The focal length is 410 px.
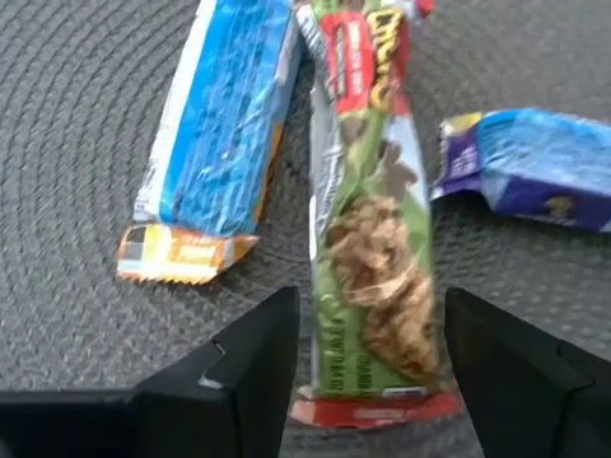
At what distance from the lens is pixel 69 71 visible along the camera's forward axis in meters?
0.144

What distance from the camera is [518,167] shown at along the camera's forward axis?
4.06 inches

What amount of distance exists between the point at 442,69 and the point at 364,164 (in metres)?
0.058

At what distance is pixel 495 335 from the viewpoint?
75 mm

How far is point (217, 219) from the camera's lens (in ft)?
0.361

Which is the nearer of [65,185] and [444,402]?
[444,402]

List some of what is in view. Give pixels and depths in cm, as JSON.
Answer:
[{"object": "red-and-green bar", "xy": [372, 205], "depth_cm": 10.5}]

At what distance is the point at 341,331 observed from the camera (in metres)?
0.102

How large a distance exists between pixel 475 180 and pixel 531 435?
65 mm

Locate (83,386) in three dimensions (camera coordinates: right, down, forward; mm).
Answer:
(-61, 44, 118)

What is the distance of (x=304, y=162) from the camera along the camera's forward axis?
13.0 cm

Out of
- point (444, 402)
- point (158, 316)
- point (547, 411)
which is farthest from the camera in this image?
point (158, 316)

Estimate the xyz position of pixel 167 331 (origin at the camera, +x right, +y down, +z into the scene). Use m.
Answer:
(-0.039, 0.029, 0.120)

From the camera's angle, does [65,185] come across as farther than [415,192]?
Yes

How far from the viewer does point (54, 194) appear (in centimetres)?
13.3

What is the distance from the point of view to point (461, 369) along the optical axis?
0.092 m

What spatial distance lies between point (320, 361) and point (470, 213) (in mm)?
64

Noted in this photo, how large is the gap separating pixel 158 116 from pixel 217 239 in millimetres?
55
